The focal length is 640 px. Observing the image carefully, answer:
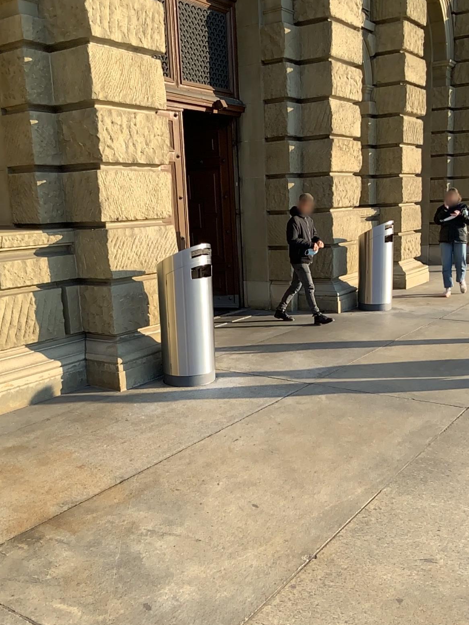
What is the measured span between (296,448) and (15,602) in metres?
2.10

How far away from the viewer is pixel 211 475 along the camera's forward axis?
3.92m

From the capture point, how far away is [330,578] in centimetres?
280

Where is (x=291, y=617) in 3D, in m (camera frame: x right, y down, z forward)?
(0.23, 1.24, 2.56)

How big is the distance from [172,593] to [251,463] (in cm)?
140

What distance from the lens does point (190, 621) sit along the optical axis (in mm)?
2569

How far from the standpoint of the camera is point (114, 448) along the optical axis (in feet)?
14.6

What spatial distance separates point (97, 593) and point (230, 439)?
6.14 ft

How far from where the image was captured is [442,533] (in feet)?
10.2

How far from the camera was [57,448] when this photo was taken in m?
4.54

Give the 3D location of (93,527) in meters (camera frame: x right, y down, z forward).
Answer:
(-0.73, 1.13, 3.35)

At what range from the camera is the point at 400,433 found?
4.44 meters

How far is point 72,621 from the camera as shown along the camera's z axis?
2.59m

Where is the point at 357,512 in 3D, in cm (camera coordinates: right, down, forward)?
(65, 106, 337)

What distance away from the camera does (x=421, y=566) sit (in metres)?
2.85

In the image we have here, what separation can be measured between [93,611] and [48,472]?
1.57 m
